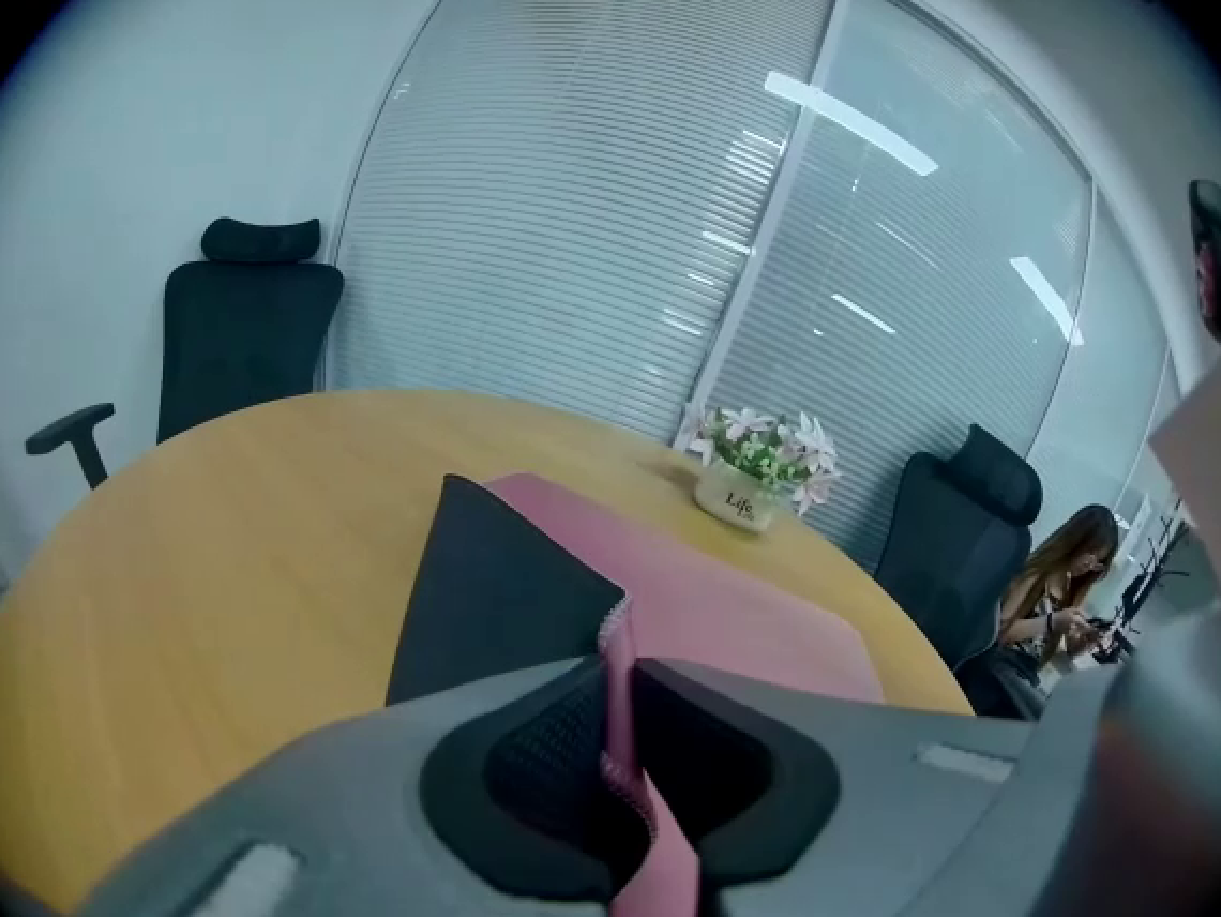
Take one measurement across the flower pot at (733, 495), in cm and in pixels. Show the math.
True size ≈ 12.3 cm
Opposite edges: (701, 478), (772, 518)
Size in the image = √((772 − 701)² + (518 − 478)²) = 81 px
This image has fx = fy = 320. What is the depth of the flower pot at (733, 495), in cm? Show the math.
Distance = focal length × true size ÷ size in the image = 320 × 12.3 ÷ 81 = 48.6 cm
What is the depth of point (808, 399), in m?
0.69
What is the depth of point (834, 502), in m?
0.78
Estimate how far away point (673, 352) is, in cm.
69.4
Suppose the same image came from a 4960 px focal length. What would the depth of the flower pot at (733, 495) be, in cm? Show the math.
Distance = focal length × true size ÷ size in the image = 4960 × 12.3 ÷ 81 = 753.2 cm
